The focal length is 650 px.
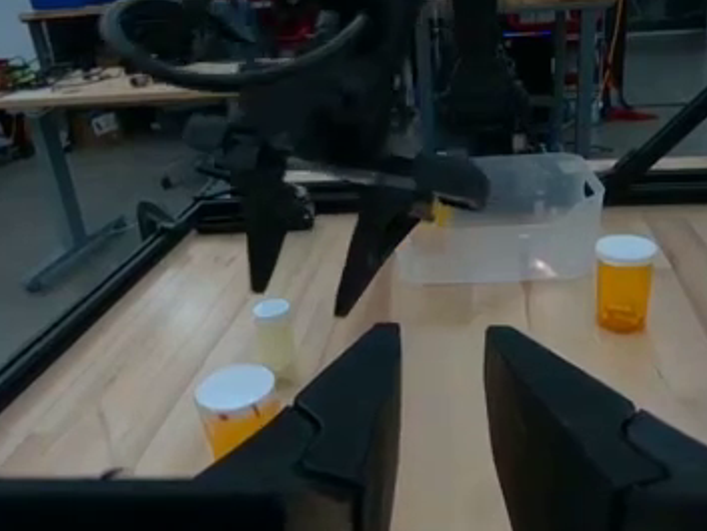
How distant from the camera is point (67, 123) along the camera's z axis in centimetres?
478.9

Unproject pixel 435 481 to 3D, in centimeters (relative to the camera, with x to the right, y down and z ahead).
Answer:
(4.8, 12.5, 37.5)

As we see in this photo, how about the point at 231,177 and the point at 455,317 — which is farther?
the point at 455,317

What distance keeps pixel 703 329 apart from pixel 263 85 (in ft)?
1.257

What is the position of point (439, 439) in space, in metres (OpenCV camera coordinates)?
(0.055, 0.110, 0.409)

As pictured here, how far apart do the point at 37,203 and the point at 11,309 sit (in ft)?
4.531

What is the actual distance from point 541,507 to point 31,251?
3.382 metres

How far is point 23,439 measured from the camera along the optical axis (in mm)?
453

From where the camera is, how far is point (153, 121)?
190.94 inches

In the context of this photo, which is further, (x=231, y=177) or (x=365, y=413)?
(x=231, y=177)

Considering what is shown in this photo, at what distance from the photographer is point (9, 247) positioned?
125.33 inches

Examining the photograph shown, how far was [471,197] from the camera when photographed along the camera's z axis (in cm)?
34.3

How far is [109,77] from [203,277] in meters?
2.289

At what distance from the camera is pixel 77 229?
2943 mm

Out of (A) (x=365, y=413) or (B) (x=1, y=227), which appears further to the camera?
(B) (x=1, y=227)

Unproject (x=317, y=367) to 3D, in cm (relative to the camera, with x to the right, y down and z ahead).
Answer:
(-2.6, 7.7, 49.7)

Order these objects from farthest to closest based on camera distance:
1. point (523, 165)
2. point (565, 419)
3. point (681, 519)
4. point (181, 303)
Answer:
1. point (523, 165)
2. point (181, 303)
3. point (565, 419)
4. point (681, 519)

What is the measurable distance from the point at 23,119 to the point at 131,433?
5106 millimetres

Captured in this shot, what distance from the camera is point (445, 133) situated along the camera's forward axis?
74.0 centimetres

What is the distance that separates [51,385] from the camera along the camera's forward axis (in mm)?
510

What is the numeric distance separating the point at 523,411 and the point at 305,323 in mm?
483

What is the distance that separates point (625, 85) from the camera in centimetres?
423.7

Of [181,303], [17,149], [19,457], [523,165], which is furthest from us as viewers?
[17,149]
